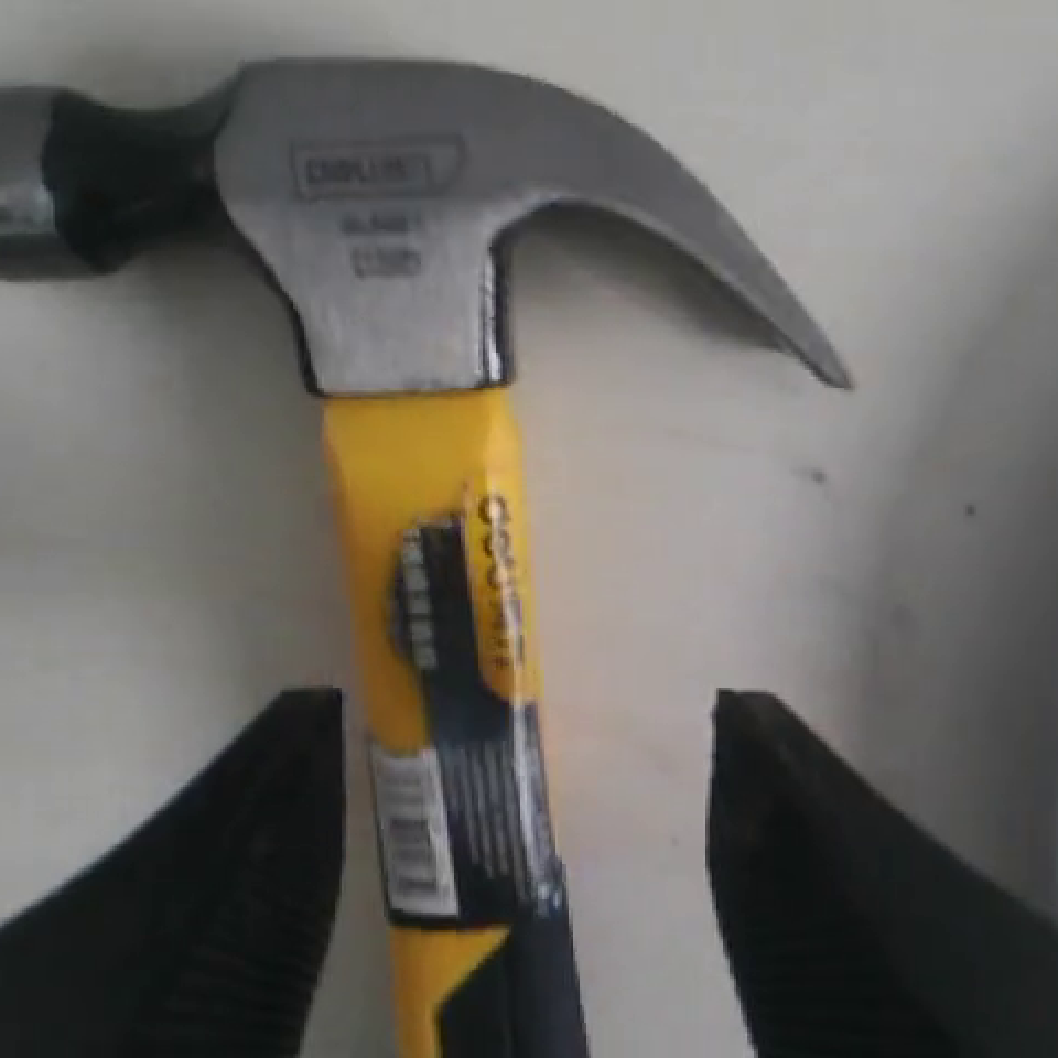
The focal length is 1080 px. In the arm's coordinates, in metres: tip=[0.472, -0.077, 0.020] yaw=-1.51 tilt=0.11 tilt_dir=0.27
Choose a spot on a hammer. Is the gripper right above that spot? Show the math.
Hammer: pixel (373, 181)
Spot straight below the gripper: (539, 678)
Offset right in the picture ≈ -0.020 m
Offset up in the picture ≈ 0.063 m
Picture right, in the arm's axes = (cos(yaw), sin(yaw)) = (cos(-1.51), sin(-1.51)) = (0.061, -0.998)
Picture up, in the arm's axes = (-sin(yaw), cos(yaw)) = (0.998, 0.061)
Move = offset right × picture right + offset up × picture up = -0.020 × (0.061, -0.998) + 0.063 × (0.998, 0.061) = (0.062, 0.024) m
Target = tip + move = (0.472, -0.077) + (0.062, 0.024) = (0.534, -0.053) m
Length of the move = √(0.062² + 0.024²) = 0.066 m
Lined up (within 0.02 m)? 0.066 ≥ 0.02, so no
